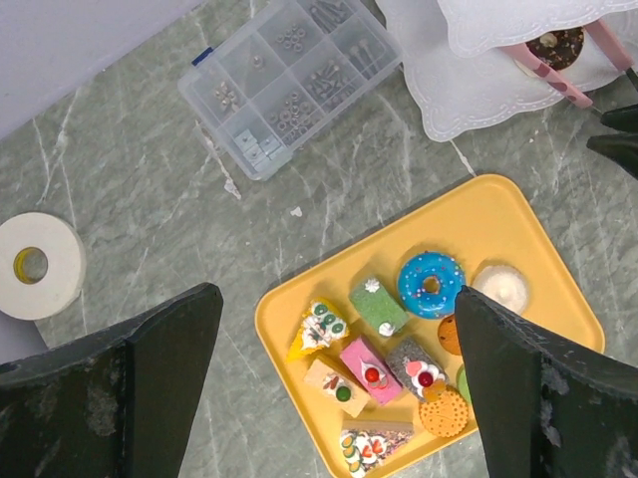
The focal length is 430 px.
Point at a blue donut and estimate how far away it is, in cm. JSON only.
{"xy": [434, 268], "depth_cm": 42.4}
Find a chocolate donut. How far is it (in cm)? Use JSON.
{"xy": [557, 47], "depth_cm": 42.4}
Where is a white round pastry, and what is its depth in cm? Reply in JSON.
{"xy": [498, 281], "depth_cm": 41.7}
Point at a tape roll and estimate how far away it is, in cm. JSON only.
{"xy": [29, 296], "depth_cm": 48.0}
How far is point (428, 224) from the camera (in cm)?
45.2
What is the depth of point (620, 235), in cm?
43.7
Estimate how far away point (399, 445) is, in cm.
41.1
